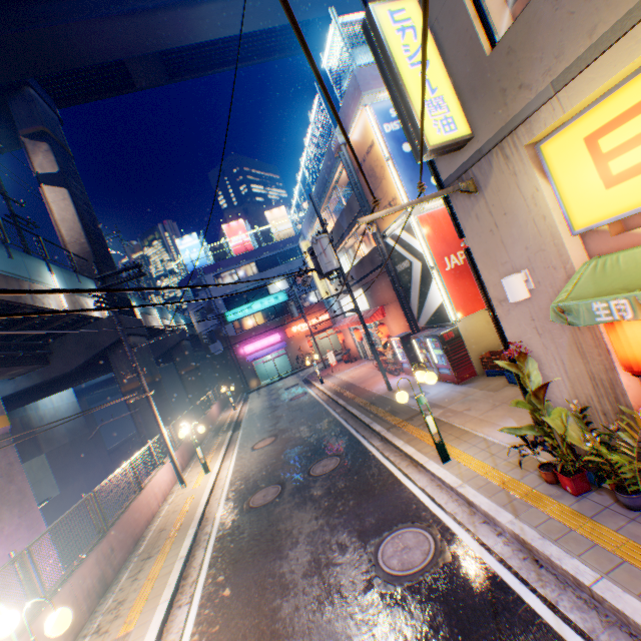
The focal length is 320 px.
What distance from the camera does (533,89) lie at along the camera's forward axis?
13.6 feet

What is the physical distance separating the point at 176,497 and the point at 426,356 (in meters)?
11.7

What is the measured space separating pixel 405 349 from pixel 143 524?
12366mm

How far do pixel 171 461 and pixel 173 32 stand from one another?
24721mm

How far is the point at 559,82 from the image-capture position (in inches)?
151

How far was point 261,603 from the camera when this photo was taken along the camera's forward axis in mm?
5875

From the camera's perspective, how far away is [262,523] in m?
8.53

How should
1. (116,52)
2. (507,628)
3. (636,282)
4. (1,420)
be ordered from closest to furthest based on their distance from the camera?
(636,282) < (507,628) < (1,420) < (116,52)

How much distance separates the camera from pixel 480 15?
4535mm

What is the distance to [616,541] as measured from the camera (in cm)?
423

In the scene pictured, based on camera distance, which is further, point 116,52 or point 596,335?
point 116,52

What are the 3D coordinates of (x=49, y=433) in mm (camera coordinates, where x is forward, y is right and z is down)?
(23859, -20169, 8388)

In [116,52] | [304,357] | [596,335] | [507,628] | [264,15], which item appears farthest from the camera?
[304,357]

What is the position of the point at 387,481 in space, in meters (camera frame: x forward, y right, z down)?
(8.15, 1.69, 4.09)

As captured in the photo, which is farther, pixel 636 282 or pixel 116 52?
pixel 116 52

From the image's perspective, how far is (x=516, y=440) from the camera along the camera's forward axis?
7.30 meters

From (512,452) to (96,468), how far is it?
32.6 meters

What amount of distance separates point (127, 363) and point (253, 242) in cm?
2587

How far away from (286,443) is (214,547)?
237 inches

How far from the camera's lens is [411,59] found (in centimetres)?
516

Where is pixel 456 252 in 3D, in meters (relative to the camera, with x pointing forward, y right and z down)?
(12.50, 5.29, -2.64)

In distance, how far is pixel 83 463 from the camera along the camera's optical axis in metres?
26.2
